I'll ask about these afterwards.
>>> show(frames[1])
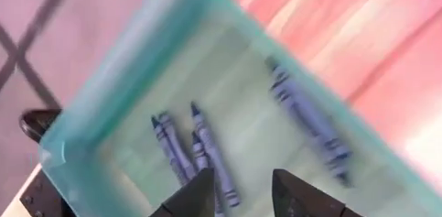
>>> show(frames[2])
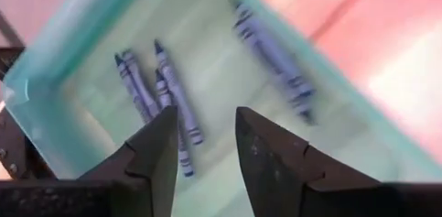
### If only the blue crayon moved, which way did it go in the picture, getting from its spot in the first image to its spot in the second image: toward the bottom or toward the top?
Toward the top.

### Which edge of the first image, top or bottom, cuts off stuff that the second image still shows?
Bottom.

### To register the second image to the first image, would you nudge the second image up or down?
Down.

